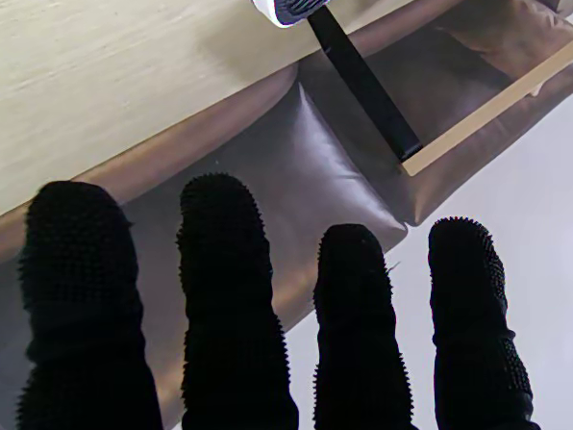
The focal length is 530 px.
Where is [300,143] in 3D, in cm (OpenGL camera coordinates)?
(1.7, 7.5, -56.4)

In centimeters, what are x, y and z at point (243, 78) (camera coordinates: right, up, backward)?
(-3.8, 12.8, -51.2)

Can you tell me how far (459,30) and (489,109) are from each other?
30.6 centimetres

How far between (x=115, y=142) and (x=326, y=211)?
21.2 centimetres

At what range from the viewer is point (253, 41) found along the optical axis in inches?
17.83

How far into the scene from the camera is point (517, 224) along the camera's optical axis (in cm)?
58.7

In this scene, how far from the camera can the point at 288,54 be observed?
21.16 inches

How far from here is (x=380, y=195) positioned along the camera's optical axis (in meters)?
0.57

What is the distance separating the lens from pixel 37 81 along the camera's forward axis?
308mm

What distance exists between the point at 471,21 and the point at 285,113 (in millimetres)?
285

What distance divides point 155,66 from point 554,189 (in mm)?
479

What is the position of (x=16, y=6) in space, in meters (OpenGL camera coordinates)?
(-0.115, 0.089, -0.245)

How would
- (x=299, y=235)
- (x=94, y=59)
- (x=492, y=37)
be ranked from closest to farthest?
(x=94, y=59) < (x=299, y=235) < (x=492, y=37)

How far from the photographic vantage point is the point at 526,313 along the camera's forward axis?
55.6cm

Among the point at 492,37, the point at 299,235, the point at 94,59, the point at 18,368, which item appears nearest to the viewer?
the point at 94,59

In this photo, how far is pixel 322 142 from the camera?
22.48 inches

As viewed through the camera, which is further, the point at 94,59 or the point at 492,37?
the point at 492,37

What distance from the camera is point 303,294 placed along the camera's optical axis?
0.52 meters

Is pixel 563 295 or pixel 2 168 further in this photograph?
pixel 563 295

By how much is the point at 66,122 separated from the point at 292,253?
240 mm

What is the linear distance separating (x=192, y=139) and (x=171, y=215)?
77 millimetres

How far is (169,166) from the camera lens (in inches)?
20.44
